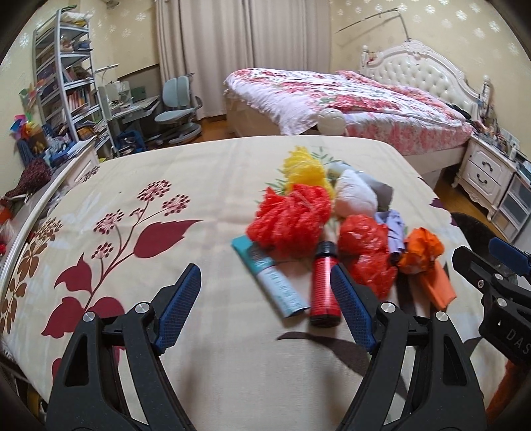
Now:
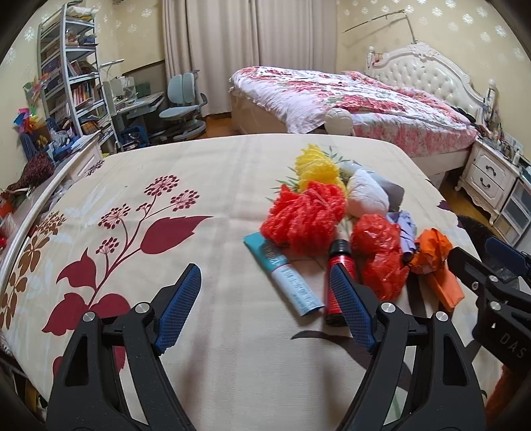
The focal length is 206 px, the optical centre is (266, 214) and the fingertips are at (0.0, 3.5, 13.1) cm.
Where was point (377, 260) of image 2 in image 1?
[362, 261]
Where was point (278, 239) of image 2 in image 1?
[263, 242]
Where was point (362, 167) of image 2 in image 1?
[350, 168]
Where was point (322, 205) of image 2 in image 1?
[306, 207]
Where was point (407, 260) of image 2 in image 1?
[395, 260]
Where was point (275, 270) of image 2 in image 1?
[261, 272]
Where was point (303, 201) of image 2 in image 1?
[288, 203]
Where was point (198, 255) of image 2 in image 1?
[188, 258]
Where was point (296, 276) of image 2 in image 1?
[281, 278]
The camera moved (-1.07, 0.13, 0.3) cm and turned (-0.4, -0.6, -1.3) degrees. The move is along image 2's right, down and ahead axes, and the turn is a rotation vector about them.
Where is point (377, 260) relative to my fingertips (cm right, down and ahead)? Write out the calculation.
Same point in image 1: (362, 261)
Lens distortion: too large to triangulate
Depth by eye ≈ 12.9 cm
Right of the camera ≈ 8.0 cm
Down from the camera ≈ 3.3 cm
Offset = (right, down, depth) - fingertips = (8.0, 3.3, 12.9) - (0.0, 3.5, 13.1) = (8.0, -0.2, -0.2) cm
Between the fingers? no
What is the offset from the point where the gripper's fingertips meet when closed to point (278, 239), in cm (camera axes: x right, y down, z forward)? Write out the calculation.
Same point in image 1: (263, 242)
Lens distortion: small
Corrected for the turn = (263, 242) rotated by (0.4, 0.6, 1.3) degrees = (265, 240)
Parallax in x = 265 - 278 = -13 px
Pixels from centre = 265 - 266 = -1 px
Depth = (focal length × move right - pixels from centre × move ahead) / parallax = (206 × (-1.07) - (-1) × 0.3) / (-13) = (-220.42 - (-0.3)) / (-13) = -220.12 / (-13) = 16.9 cm
Right of the camera = (x - centre x) × depth / focal length = (278 - 266) × 16.9 / 206 = 1.0 cm
Down from the camera = (y - centre y) × depth / focal length = (239 - 214) × 16.9 / 206 = 2.1 cm
Offset = (right, down, depth) - fingertips = (1.0, 2.1, 16.9) - (0.0, 3.5, 13.1) = (1.0, -1.4, 3.8) cm
Between the fingers? no
